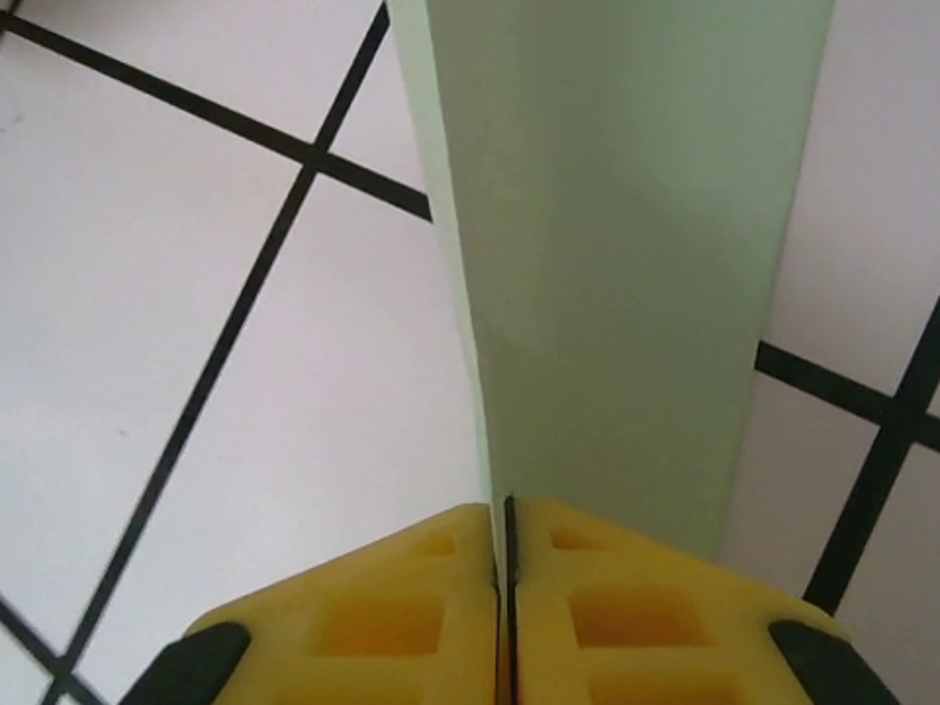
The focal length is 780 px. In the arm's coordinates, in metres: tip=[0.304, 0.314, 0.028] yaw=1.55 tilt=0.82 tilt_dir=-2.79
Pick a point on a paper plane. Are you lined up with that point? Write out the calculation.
Paper plane: pixel (629, 173)
Going straight down, the gripper lands at: (552, 536)
Offset right in the picture ≈ 0.015 m
Offset up in the picture ≈ 0.050 m
Picture right, in the arm's axes = (cos(yaw), sin(yaw)) = (cos(1.55), sin(1.55)) = (0.021, 1.000)
Picture up, in the arm's axes = (-sin(yaw), cos(yaw)) = (-1.000, 0.021)
Move = offset right × picture right + offset up × picture up = 0.015 × (0.021, 1.000) + 0.050 × (-1.000, 0.021) = (-0.050, 0.016) m
Target = tip + move = (0.304, 0.314) + (-0.050, 0.016) = (0.254, 0.330) m
Distance to move = √((-0.050)² + 0.016²) = 0.052 m
Lined up (within 0.02 m)? 0.052 ≥ 0.02, so no
